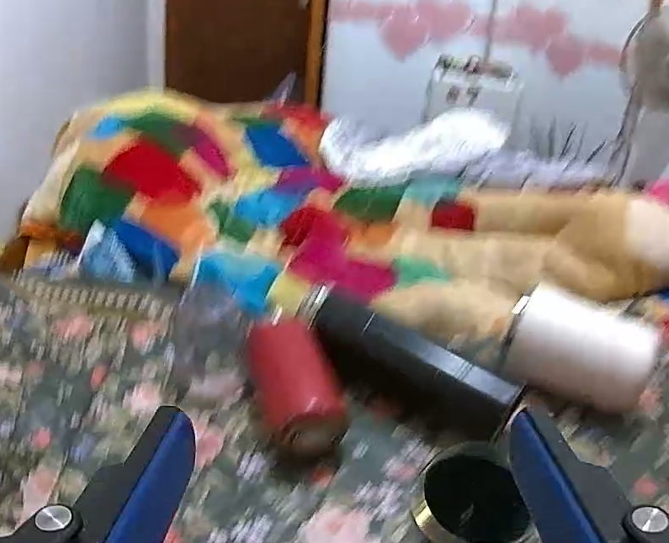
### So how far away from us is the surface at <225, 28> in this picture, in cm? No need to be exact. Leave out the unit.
263

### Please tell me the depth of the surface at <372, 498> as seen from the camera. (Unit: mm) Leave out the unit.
359

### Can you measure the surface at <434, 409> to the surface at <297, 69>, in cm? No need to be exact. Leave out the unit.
264

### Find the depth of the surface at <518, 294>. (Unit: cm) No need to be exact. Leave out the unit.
77

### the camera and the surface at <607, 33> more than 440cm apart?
no

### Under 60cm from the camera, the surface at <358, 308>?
yes

